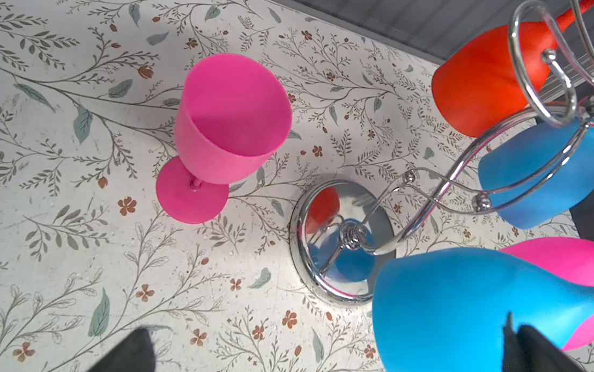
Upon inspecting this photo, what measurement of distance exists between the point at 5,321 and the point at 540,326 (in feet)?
1.211

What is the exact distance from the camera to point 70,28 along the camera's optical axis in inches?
15.84

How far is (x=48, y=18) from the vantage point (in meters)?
0.396

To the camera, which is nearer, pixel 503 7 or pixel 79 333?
pixel 79 333

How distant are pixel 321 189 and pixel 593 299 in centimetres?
30.4

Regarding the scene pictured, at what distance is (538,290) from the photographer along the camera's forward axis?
7.28 inches

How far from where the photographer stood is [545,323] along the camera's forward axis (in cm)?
18.1

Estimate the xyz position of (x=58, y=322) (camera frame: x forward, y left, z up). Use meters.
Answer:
(0.324, 0.189, -0.100)

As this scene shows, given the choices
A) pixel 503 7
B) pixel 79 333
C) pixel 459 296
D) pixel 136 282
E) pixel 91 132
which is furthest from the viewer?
pixel 503 7

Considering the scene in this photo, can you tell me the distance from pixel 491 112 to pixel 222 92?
0.243 meters

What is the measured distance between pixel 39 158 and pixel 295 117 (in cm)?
27.8

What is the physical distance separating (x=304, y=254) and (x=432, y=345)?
0.729 ft

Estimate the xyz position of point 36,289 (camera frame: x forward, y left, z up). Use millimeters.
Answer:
(324, 208, -75)

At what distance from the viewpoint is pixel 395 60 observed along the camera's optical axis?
63.8cm

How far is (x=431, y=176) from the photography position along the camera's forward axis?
1.882ft

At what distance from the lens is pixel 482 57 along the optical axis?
0.299 m

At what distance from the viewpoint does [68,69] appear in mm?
388

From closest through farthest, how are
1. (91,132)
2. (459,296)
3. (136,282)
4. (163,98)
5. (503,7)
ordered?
(459,296)
(136,282)
(91,132)
(163,98)
(503,7)

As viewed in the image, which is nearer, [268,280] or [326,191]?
[268,280]

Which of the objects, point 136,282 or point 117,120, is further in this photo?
point 117,120

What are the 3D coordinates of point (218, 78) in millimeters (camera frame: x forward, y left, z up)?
(294, 63, 83)

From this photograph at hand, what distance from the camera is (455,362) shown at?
199 millimetres

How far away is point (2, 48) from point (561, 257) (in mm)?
527
